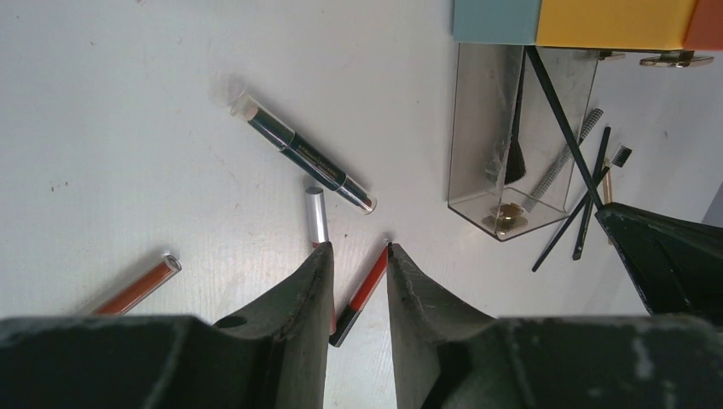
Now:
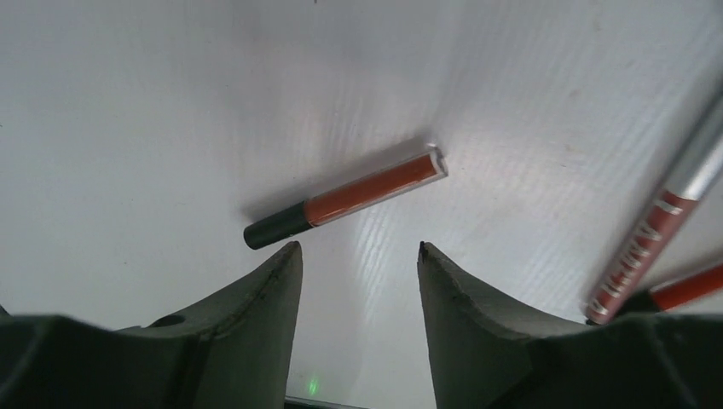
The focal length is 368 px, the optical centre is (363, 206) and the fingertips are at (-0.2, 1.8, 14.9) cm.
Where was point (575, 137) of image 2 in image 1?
[251, 227]
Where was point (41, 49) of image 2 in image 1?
out of view
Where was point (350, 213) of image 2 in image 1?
[126, 312]
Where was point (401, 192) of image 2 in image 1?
[152, 290]
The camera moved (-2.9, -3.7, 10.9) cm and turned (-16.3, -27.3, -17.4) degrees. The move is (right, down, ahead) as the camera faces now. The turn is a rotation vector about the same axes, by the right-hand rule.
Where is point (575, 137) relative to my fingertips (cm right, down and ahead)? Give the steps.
In image 1: (251, 227)
Lens distortion: small
Corrected for the turn = (251, 227) rotated by (16.3, 27.3, 17.4) degrees = (444, 113)
Disparity in x = 444 - 575 = -131 px
Pixels from centre = 444 - 363 = 81 px
Depth = (focal length * move right - pixels from centre * move ahead) / disparity = (368 * (-2.9) - 81 * 10.9) / (-131) = (-1067.2 - 882.9) / (-131) = -1950.1 / (-131) = 14.9 cm
Right of the camera = (x - centre x) * depth / focal length = (575 - 363) * 14.9 / 368 = 8.6 cm
Down from the camera = (y - centre y) * depth / focal length = (137 - 206) * 14.9 / 368 = -2.8 cm
From the fingertips = (right, down, depth) - fingertips = (8.6, -2.8, 14.9) - (-0.2, 1.8, 14.9) = (8.8, -4.6, 0.0) cm
Between the fingers? no
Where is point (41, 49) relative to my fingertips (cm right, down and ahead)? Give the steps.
In image 1: out of view, so can't triangulate
Estimated depth: about 14.0 cm
Right of the camera: about -12.4 cm
Down from the camera: about -6.0 cm
From the fingertips = (right, down, depth) - fingertips = (-12.4, -6.0, 14.0) - (-0.2, 1.8, 14.9) = (-12.2, -7.8, -0.9) cm
Between the fingers? no
